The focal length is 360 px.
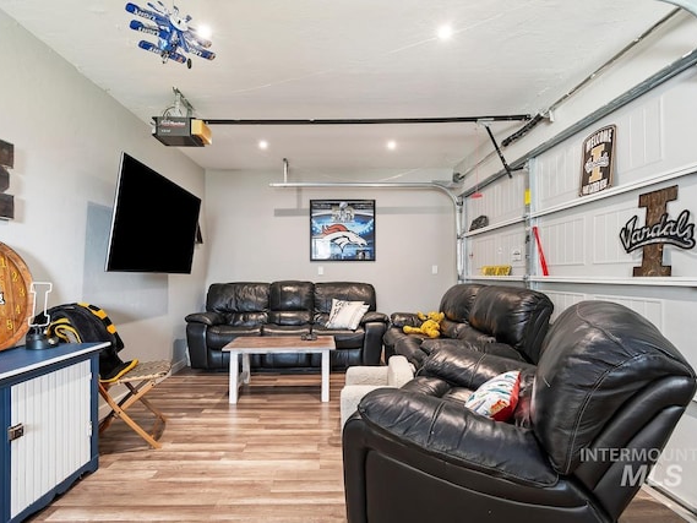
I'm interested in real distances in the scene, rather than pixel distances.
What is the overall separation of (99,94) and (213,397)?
2.72 metres

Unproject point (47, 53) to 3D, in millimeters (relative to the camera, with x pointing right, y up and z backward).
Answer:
(-1956, 1350, -2292)

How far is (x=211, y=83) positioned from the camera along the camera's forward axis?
2.69 meters

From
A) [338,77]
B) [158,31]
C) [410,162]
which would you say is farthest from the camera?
[410,162]

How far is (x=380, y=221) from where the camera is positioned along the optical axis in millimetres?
5217

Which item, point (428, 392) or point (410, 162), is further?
point (410, 162)

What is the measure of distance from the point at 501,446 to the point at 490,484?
114 millimetres

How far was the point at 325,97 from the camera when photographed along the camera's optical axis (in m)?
2.94

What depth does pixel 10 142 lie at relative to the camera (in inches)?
79.9

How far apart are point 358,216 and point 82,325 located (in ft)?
11.9

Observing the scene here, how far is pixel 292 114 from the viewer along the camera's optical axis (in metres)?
3.26

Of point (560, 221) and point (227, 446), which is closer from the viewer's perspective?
point (227, 446)

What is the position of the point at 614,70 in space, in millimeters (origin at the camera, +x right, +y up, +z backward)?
(1651, 1189, -2295)

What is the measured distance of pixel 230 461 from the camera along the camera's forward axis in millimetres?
2179

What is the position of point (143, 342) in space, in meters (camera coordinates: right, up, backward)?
(-1.98, -0.78, -3.45)

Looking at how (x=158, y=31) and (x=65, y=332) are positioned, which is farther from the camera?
(x=65, y=332)

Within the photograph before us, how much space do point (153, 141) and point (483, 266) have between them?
153 inches

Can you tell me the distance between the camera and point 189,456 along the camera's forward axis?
224 centimetres

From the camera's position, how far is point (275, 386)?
363cm

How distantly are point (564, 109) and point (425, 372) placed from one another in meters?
2.25

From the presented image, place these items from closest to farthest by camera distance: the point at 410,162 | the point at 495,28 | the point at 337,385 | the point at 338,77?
the point at 495,28
the point at 338,77
the point at 337,385
the point at 410,162

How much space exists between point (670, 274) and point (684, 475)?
987 millimetres

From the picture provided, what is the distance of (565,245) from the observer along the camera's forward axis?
9.12ft
